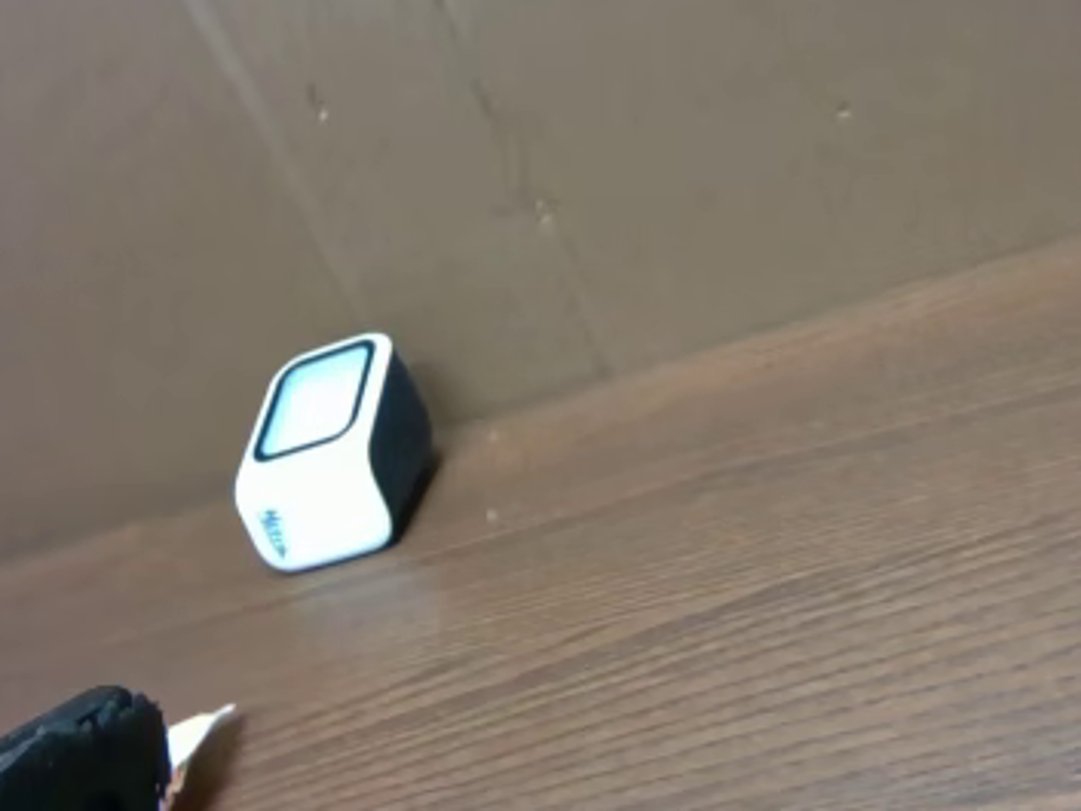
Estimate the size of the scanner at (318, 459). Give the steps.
True size: about 12.0 cm
Edges: (236, 487), (431, 422)
Apparent size = sqrt((431 - 236)^2 + (487 - 422)^2) = 206 px
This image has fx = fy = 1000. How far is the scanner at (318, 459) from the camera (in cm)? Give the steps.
Distance from the camera = focal length * true size / apparent size = 1000 * 12.0 / 206 = 58.3 cm
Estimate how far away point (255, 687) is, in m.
0.488
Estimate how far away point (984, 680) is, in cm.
32.7
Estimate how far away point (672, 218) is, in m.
0.616
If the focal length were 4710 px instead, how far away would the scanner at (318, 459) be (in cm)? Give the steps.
Distance from the camera = focal length * true size / apparent size = 4710 * 12.0 / 206 = 274.4 cm
